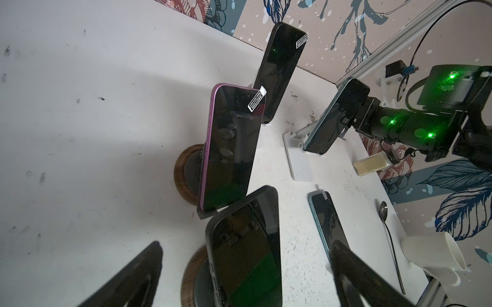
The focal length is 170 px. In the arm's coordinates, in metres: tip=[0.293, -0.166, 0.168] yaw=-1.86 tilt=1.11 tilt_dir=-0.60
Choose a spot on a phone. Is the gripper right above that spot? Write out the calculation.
Phone: at (247, 252)
Spot straight below the gripper: (220, 250)
Error right in the image ≈ 0.029 m
Error up in the image ≈ 0.000 m
Image right, in the arm's axes = (cos(yaw), sin(yaw)) = (cos(-1.86), sin(-1.86)) = (-0.285, -0.958)
Image up, in the arm's axes = (-sin(yaw), cos(yaw)) = (0.958, -0.285)
Move = error right · image right + error up · image up = 0.029 · (-0.285, -0.958) + 0.000 · (0.958, -0.285) = (-0.008, -0.028) m
Target = tip + move = (0.293, -0.166) + (-0.008, -0.028) = (0.285, -0.194) m
Distance to move = √((-0.008)² + (-0.028)²) = 0.029 m
Lined up (within 0.02 m)? 0.029 ≥ 0.02, so no
